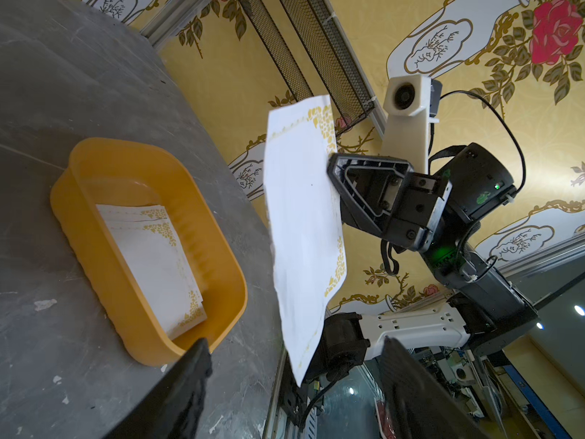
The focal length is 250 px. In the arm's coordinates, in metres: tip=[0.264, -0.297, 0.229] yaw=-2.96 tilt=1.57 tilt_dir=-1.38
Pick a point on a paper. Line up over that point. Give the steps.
Paper: at (141, 227)
Going straight down, the gripper lands: below the picture
Gap right in the picture: about -0.052 m
Gap up in the picture: about 0.210 m
Picture right, in the arm's axes = (cos(yaw), sin(yaw)) = (cos(-2.96), sin(-2.96)) = (-0.984, -0.181)
Picture up, in the arm's axes = (-sin(yaw), cos(yaw)) = (0.181, -0.984)
Move = gap right * picture right + gap up * picture up = -0.052 * (-0.984, -0.181) + 0.210 * (0.181, -0.984) = (0.089, -0.197) m
Goal = tip + move = (0.264, -0.297) + (0.089, -0.197) = (0.353, -0.494) m
Distance to move = sqrt(0.089^2 + (-0.197)^2) = 0.216 m
Lined up before the move (within 0.02 m)? 0.216 >= 0.02, so no
